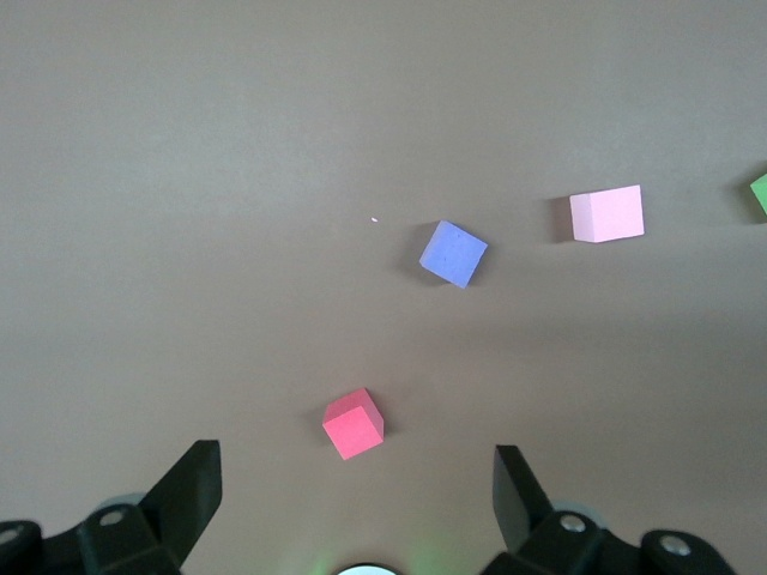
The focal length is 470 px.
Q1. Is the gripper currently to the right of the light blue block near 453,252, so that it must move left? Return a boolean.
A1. false

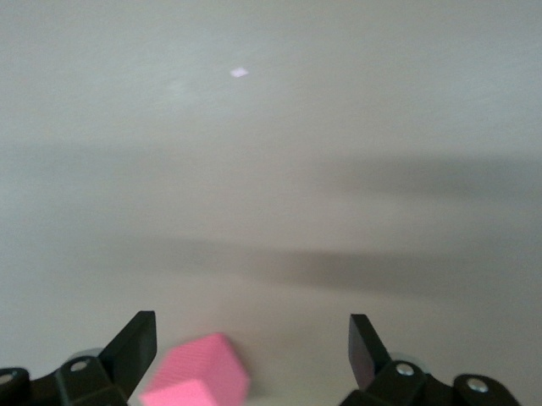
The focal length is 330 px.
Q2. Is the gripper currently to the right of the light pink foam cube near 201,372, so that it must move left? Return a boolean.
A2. true

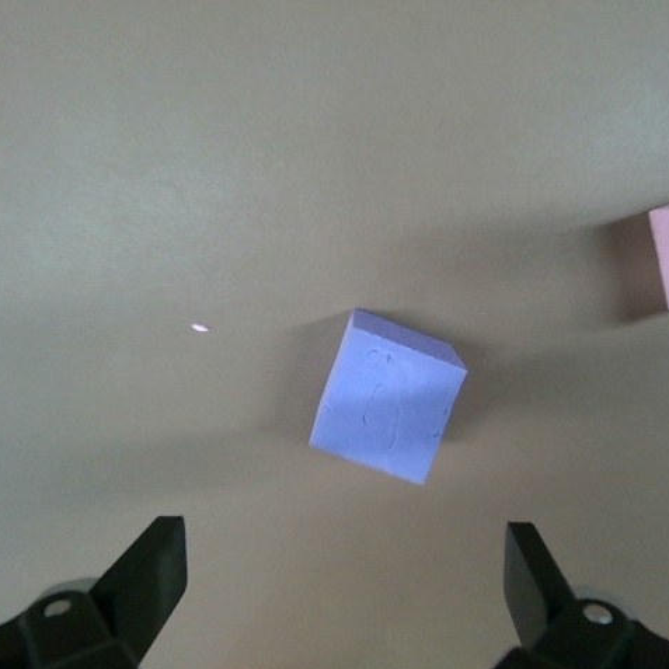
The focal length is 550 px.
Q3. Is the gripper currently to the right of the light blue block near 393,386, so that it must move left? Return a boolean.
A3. false

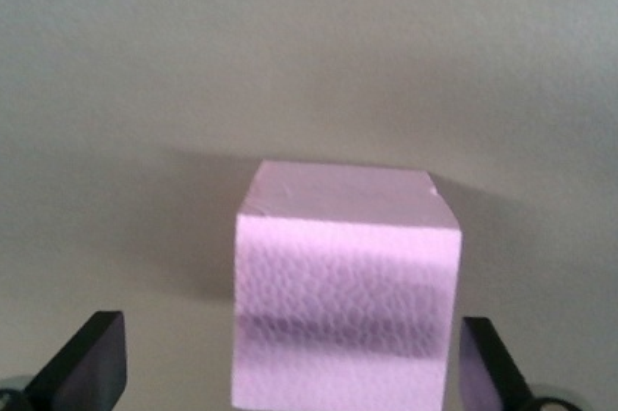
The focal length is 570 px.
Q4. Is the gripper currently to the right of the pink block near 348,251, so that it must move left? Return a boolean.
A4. false

